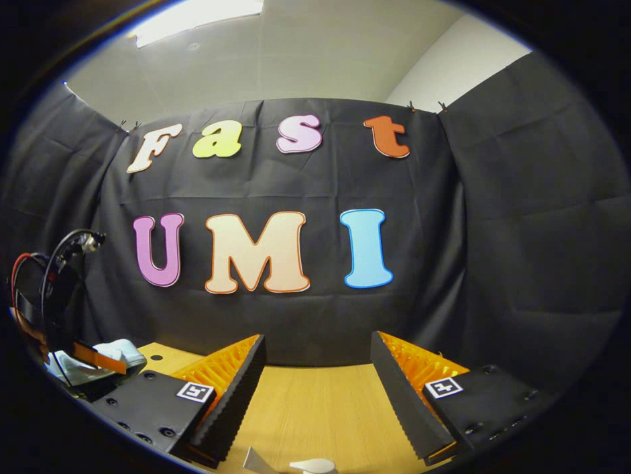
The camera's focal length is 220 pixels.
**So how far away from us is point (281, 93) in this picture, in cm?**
193.3

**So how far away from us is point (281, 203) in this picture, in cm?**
80.8

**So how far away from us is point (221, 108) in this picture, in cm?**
89.3

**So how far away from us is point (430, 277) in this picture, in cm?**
78.4

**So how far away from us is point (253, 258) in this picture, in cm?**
75.8

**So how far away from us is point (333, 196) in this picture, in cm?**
82.4

